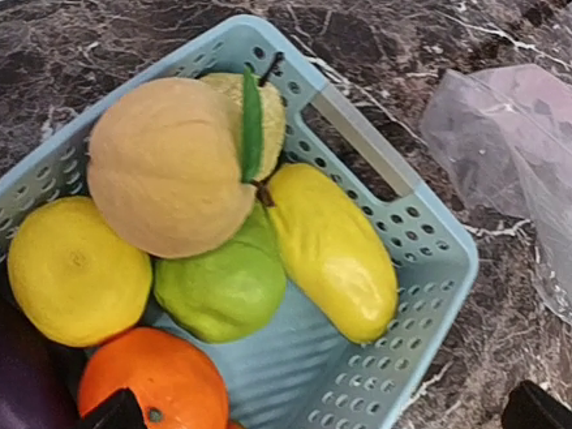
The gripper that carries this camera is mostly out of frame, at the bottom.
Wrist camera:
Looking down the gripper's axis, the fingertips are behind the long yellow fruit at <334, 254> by 0.149 m.
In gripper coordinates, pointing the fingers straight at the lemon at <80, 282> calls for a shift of 0.105 m to the left and 0.024 m down.
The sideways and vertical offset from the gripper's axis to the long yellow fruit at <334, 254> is 0.007 m to the right and 0.054 m down.
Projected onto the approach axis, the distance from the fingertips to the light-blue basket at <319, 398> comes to 0.116 m.
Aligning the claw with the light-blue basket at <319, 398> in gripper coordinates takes 0.001 m to the left and 0.141 m down.
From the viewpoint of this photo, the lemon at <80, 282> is 0.173 m away.
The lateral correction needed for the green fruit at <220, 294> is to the left.
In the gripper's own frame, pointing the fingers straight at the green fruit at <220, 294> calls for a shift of 0.048 m to the left and 0.044 m down.
